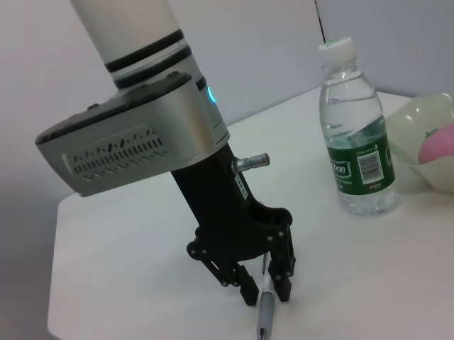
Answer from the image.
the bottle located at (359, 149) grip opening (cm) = 5.8
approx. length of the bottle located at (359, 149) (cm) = 17.7
